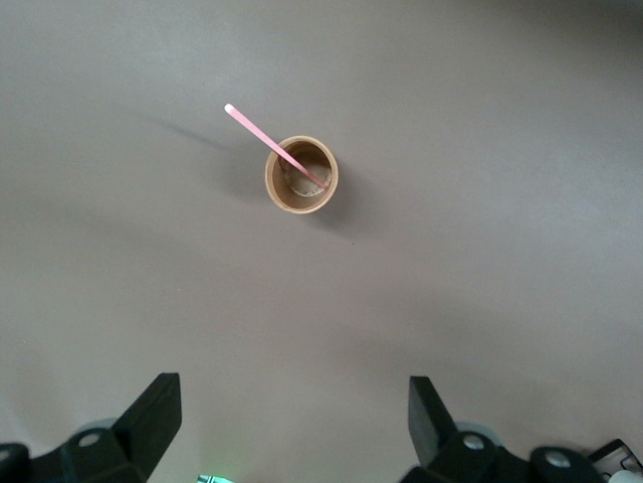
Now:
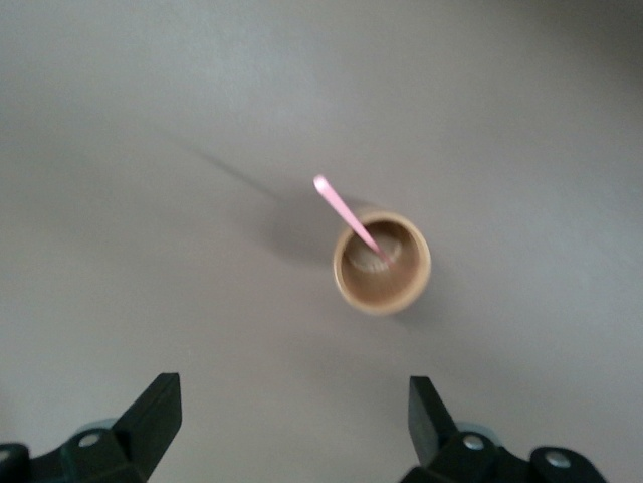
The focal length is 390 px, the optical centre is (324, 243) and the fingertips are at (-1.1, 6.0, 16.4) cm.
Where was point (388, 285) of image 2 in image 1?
[320, 200]
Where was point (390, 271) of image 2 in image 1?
[325, 192]
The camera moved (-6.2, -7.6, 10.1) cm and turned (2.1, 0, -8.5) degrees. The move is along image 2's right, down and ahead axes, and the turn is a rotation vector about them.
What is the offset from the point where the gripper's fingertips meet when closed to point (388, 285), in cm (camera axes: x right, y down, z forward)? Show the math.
Same point in image 1: (320, 200)
Lens distortion: small
Without the rotation = (320, 200) rotated by (-2.1, 0, 8.5) degrees = (325, 214)
Parallax in y = 214 - 285 = -71 px
Pixels from centre = 214 - 243 = -29 px
Depth = (focal length * move down - pixels from centre * move ahead) / parallax = (390 * (-7.6) - (-29) * 10.1) / (-71) = (-2964 - (-292.9)) / (-71) = -2671.1 / (-71) = 37.6 cm
Right of the camera = (x - centre x) * depth / focal length = (388 - 324) * 37.6 / 390 = 6.2 cm
Down from the camera = (y - centre y) * depth / focal length = (285 - 243) * 37.6 / 390 = 4.0 cm
From the fingertips = (right, down, depth) - fingertips = (6.2, 4.0, 37.6) - (-1.1, 6.0, 16.4) = (7.3, -2.0, 21.2) cm
Between the fingers? no
